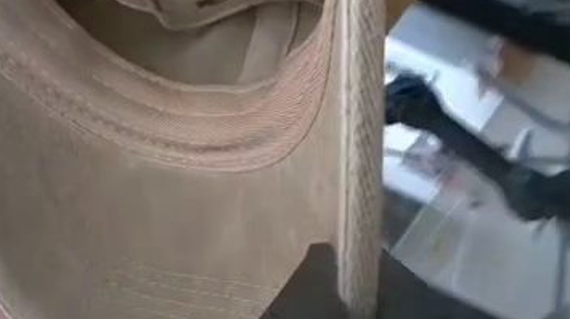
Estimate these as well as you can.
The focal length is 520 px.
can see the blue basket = nope
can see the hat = yep
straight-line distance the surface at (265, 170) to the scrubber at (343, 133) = can't see any scrubber
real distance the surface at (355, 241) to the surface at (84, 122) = 12.7 cm
